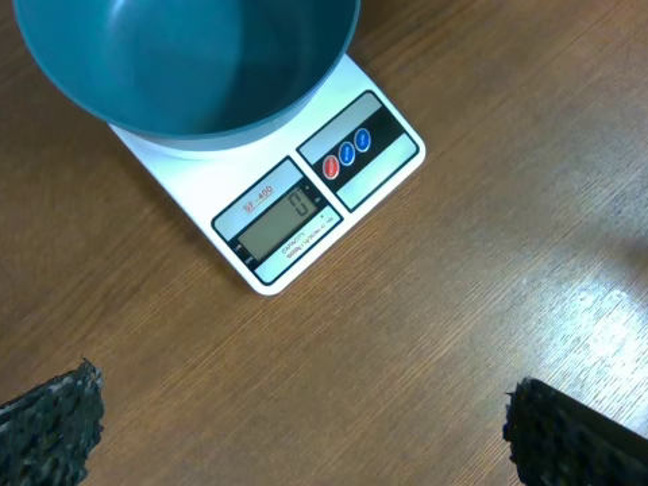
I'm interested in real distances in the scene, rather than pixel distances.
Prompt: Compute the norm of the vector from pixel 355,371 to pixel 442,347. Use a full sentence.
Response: In the real scene, pixel 355,371 and pixel 442,347 are separated by 6.2 cm, point to point.

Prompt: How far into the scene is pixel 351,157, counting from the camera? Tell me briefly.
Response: The depth of pixel 351,157 is 29.5 cm.

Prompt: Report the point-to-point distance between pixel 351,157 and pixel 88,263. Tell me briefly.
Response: Going straight from pixel 351,157 to pixel 88,263 covers 18.9 cm.

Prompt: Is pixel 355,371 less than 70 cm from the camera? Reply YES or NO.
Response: YES.

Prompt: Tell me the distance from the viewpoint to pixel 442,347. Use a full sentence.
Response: The distance between the camera and pixel 442,347 comes out to 30.0 cm.

